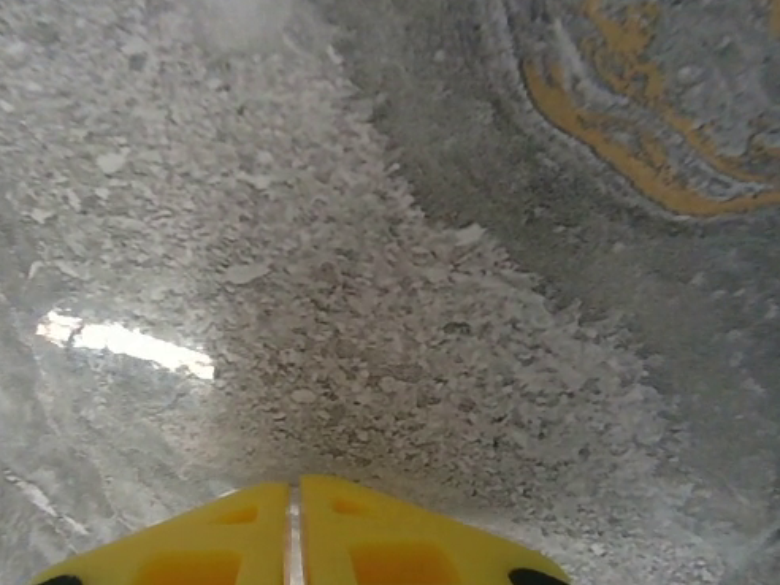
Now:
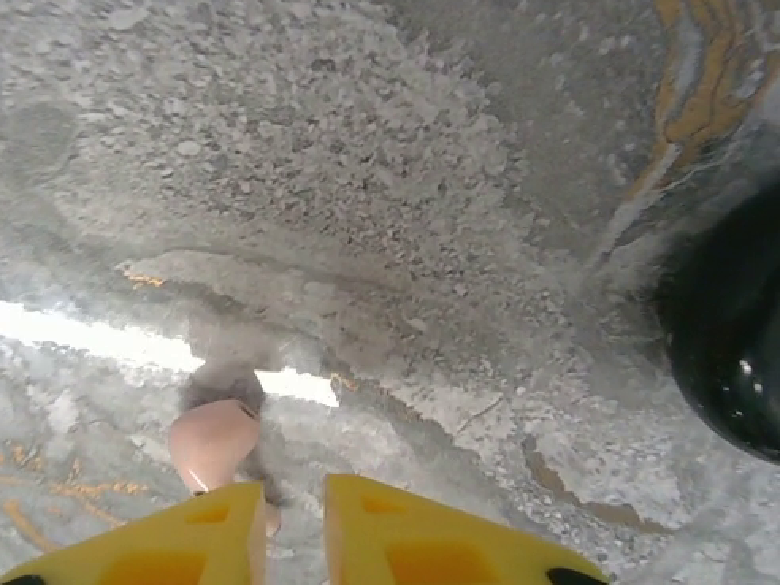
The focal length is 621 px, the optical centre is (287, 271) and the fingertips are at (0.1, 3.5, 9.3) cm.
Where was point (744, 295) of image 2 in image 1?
out of view
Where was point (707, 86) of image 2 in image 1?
out of view
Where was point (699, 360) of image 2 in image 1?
out of view
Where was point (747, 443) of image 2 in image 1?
out of view
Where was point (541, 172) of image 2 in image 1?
[705, 444]
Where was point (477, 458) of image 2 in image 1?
out of view
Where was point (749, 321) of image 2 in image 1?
out of view
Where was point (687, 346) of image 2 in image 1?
out of view
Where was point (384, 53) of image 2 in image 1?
[527, 320]
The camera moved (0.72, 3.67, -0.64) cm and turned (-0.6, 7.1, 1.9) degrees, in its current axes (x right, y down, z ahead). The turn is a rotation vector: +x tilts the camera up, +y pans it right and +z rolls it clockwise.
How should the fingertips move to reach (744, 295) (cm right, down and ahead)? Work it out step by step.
Match in image 1: out of view, so can't triangulate
Depth by eye ≈ 8.7 cm
Right of the camera = (x - centre x) * depth / focal length = (744 - 287) * 8.7 / 621 = 6.4 cm
Down from the camera = (y - centre y) * depth / focal length = (295 - 271) * 8.7 / 621 = 0.3 cm
From the fingertips = (right, down, depth) - fingertips = (6.4, 0.3, 8.7) - (0.1, 3.5, 9.3) = (6.3, -3.2, -0.6) cm
Would the fingertips close on that exact spot? no
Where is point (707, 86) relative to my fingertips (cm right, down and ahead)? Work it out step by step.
Match in image 1: out of view, so can't triangulate
Depth by eye ≈ 9.1 cm
Right of the camera = (x - centre x) * depth / focal length = (707 - 287) * 9.1 / 621 = 6.2 cm
Down from the camera = (y - centre y) * depth / focal length = (86 - 271) * 9.1 / 621 = -2.7 cm
From the fingertips = (right, down, depth) - fingertips = (6.2, -2.7, 9.1) - (0.1, 3.5, 9.3) = (6.1, -6.2, -0.2) cm
Would the fingertips close on that exact spot? no
